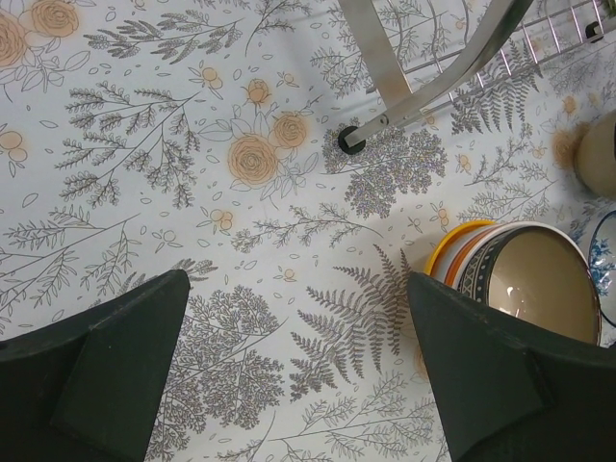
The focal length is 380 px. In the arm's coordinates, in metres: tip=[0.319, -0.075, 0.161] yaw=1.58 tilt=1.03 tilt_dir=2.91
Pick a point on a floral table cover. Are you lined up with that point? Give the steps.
Floral table cover: pixel (169, 129)
Spot straight below the gripper: (227, 277)
Offset right in the image ≈ -0.045 m
Offset up in the image ≈ 0.105 m
Image right, in the arm's axes = (cos(yaw), sin(yaw)) = (cos(1.58), sin(1.58)) = (-0.009, 1.000)
Image up, in the arm's axes = (-sin(yaw), cos(yaw)) = (-1.000, -0.009)
Move = offset right · image right + offset up · image up = -0.045 · (-0.009, 1.000) + 0.105 · (-1.000, -0.009) = (-0.105, -0.046) m
New position = tip + move = (0.319, -0.075) + (-0.105, -0.046) = (0.214, -0.121) m
Distance to move = √((-0.105)² + (-0.046)²) = 0.115 m
Lined up (within 0.02 m)? 0.115 ≥ 0.02, so no
